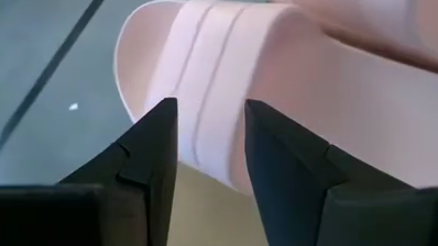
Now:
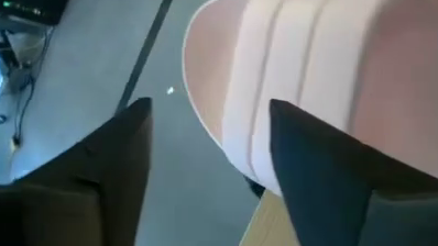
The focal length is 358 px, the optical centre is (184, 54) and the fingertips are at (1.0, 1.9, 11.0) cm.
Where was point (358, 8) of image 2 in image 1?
[266, 19]
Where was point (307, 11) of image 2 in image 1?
[228, 16]
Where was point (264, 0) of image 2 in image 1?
[198, 4]
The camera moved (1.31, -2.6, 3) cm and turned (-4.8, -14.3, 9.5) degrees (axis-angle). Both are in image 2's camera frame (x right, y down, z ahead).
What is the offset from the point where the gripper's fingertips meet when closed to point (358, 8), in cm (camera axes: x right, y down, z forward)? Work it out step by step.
In image 1: (266, 19)
Lens distortion: small
Corrected for the turn = (266, 19) rotated by (4.8, 14.3, -9.5) degrees = (359, -39)
Shift in y = -39 − 8 = -47 px
Pixels from centre = -39 − 54 = -93 px
Depth = (focal length × move down − pixels from centre × move ahead) ÷ shift = (358 × (-2.6) − (-93) × 3) ÷ (-47) = (-930.8 − (-279)) ÷ (-47) = -651.8 ÷ (-47) = 13.9 cm
Right of the camera = (x − centre x) × depth ÷ focal length = (358 − 184) × 13.9 ÷ 358 = 6.8 cm
Down from the camera = (y − centre y) × depth ÷ focal length = (8 − 54) × 13.9 ÷ 358 = -1.8 cm
From the fingertips = (right, down, depth) − fingertips = (6.8, -1.8, 13.9) − (1.0, 1.9, 11.0) = (5.8, -3.7, 2.9) cm
Between the fingers? no
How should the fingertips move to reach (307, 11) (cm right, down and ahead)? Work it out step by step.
In image 1: (228, 16)
Lens distortion: small
Corrected for the turn = (228, 16) rotated by (4.8, 14.3, -9.5) degrees = (314, -33)
Shift in y = -33 − 11 = -44 px
Pixels from centre = -33 − 54 = -87 px
Depth = (focal length × move down − pixels from centre × move ahead) ÷ shift = (358 × (-2.6) − (-87) × 3) ÷ (-44) = (-930.8 − (-261)) ÷ (-44) = -669.8 ÷ (-44) = 15.2 cm
Right of the camera = (x − centre x) × depth ÷ focal length = (307 − 184) × 15.2 ÷ 358 = 5.2 cm
Down from the camera = (y − centre y) × depth ÷ focal length = (11 − 54) × 15.2 ÷ 358 = -1.8 cm
From the fingertips = (right, down, depth) − fingertips = (5.2, -1.8, 15.2) − (1.0, 1.9, 11.0) = (4.2, -3.7, 4.2) cm
Between the fingers? no
